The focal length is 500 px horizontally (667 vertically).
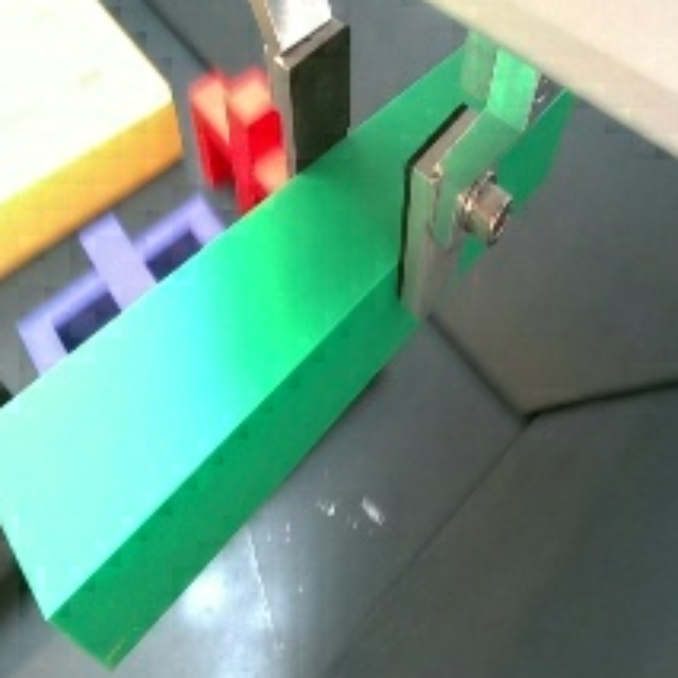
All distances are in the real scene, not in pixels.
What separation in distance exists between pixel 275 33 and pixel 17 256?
38.4 centimetres

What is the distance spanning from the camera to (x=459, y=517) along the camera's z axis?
1.063 ft

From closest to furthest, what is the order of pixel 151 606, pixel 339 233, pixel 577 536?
1. pixel 151 606
2. pixel 339 233
3. pixel 577 536

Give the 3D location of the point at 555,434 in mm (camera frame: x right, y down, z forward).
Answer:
(148, 49, 339)

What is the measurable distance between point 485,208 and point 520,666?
0.194 m

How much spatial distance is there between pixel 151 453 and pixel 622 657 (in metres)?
0.213

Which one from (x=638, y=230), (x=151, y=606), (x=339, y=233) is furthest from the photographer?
(x=638, y=230)

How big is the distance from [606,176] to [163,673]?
364mm

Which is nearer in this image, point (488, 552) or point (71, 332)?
point (488, 552)

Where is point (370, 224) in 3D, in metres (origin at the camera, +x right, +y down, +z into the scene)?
(0.009, -0.023, 0.134)

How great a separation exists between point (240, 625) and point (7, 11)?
499 millimetres

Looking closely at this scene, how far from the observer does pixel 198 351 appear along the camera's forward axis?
111 mm

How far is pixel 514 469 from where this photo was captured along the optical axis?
1.095 feet

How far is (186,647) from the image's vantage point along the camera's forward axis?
298mm

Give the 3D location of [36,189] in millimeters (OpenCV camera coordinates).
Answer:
(-244, -91, 399)

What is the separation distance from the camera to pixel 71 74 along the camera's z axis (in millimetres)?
448

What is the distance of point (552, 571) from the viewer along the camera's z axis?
26.1cm

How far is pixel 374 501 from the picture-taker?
13.42 inches

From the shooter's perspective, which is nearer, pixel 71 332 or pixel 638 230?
pixel 638 230

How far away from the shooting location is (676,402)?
30.3 centimetres

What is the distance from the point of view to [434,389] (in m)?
0.380

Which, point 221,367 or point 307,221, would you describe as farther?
point 307,221

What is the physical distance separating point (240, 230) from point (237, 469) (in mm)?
47
